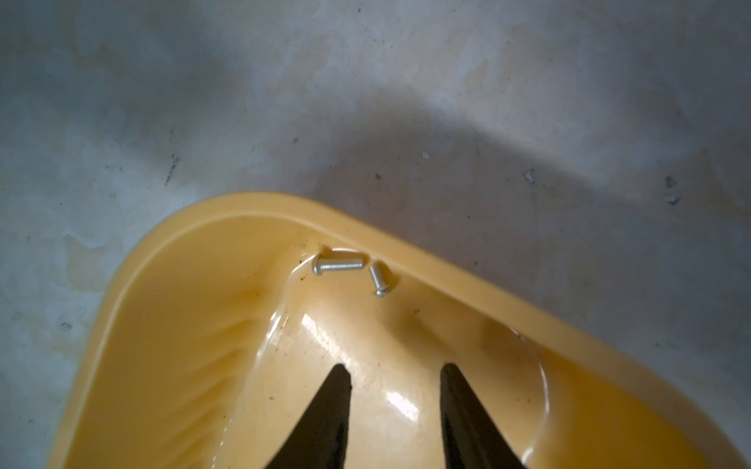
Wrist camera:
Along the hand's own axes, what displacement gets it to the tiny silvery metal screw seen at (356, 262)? 16 mm to the left, 22 mm up and 40 mm forward.
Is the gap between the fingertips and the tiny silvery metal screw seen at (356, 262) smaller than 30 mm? No.
